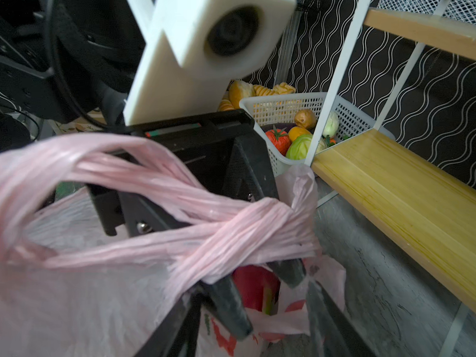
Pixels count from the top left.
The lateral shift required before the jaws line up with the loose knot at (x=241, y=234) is 0.4 cm to the left.
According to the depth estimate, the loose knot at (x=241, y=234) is 8.4 cm from the camera.
